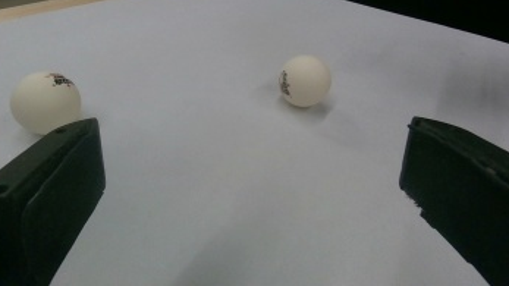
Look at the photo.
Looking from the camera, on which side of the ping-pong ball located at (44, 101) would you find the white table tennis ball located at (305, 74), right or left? Right
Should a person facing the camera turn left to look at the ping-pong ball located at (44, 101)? No
